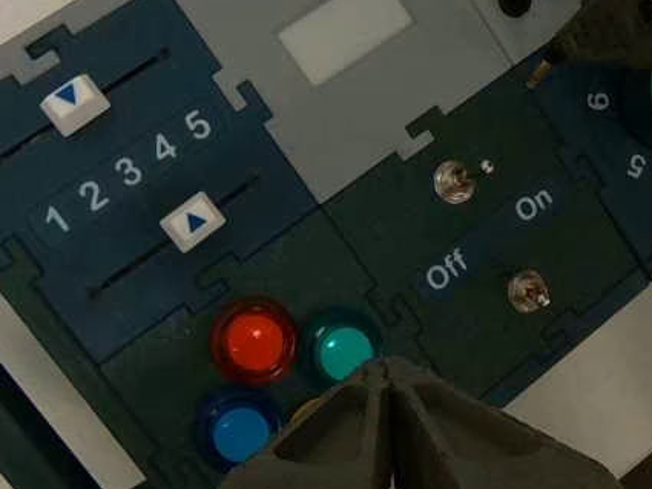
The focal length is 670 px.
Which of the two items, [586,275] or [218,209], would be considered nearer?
[218,209]

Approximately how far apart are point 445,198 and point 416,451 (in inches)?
6.51

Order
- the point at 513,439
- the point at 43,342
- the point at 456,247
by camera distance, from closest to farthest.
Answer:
1. the point at 513,439
2. the point at 43,342
3. the point at 456,247

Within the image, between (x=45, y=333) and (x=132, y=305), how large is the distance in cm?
3.1

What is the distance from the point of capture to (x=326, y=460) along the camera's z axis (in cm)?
8.9

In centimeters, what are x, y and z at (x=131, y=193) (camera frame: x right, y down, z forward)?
(-6.9, -1.8, 24.0)

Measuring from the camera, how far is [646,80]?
26.3 cm

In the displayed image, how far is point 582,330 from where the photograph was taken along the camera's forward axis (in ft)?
0.896

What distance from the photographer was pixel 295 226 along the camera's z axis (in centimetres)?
25.2

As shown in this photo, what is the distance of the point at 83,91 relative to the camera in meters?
0.223

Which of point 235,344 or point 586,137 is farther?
point 586,137

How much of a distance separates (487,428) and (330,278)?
15.7 cm

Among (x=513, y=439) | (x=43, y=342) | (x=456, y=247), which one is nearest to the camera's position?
(x=513, y=439)

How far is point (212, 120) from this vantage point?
0.247 meters

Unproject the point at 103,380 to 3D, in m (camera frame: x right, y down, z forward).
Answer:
(-0.079, 0.049, 0.236)

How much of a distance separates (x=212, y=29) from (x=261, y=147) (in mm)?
47

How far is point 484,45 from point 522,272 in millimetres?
93

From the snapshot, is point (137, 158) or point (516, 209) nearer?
point (137, 158)

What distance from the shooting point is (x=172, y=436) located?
0.787 feet

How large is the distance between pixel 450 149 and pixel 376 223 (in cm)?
4.2

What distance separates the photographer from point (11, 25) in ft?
1.042

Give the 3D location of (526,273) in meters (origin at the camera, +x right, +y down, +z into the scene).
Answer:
(0.081, 0.012, 0.267)

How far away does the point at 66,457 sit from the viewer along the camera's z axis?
239 mm
